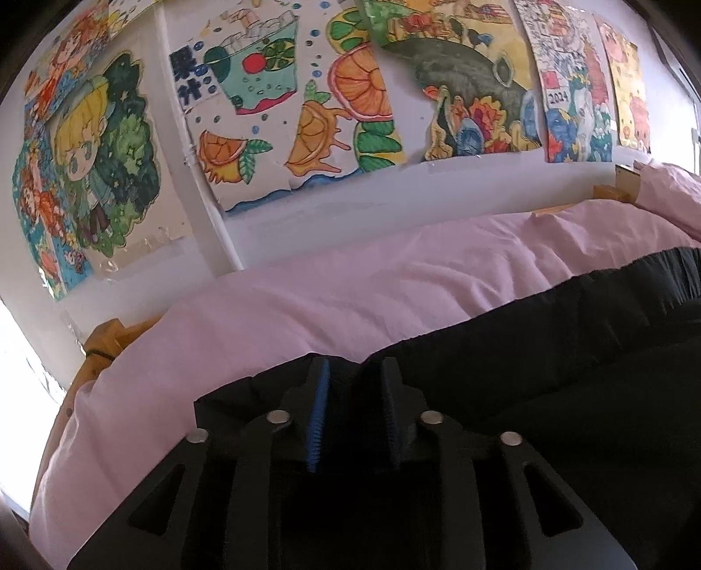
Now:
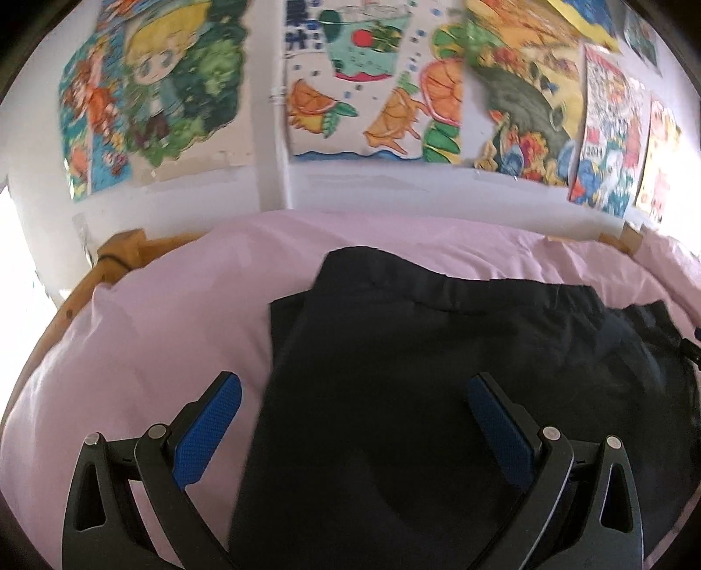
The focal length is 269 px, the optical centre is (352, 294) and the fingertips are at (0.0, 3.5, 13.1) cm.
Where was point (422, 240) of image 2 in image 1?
[378, 268]
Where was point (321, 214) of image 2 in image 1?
[267, 268]
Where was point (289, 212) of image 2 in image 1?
[235, 276]
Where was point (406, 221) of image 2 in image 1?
[358, 250]
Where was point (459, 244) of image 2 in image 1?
[425, 257]
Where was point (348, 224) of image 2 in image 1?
[292, 275]
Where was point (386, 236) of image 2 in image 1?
[334, 278]
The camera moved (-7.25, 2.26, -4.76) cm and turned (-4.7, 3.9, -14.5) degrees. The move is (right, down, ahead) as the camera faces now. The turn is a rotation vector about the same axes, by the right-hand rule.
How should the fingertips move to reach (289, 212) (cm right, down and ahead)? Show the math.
In image 1: (235, 276)
Lens distortion: too large to triangulate
Depth by eye: about 32.3 cm
Right of the camera: about -7.9 cm
Down from the camera: about -10.3 cm
Offset = (right, down, depth) - fingertips = (-7.9, -10.3, 32.3) - (0.0, 3.5, 13.1) = (-7.9, -13.8, 19.2) cm
If I closed now, would that point be between the fingertips? no
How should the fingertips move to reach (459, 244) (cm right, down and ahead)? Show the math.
In image 1: (425, 257)
Lens distortion: too large to triangulate
Depth by eye: about 32.4 cm
Right of the camera: about 13.8 cm
Down from the camera: about -6.5 cm
Offset = (right, down, depth) - fingertips = (13.8, -6.5, 32.4) - (0.0, 3.5, 13.1) = (13.8, -10.0, 19.3) cm
If I closed now, would that point be between the fingertips? no
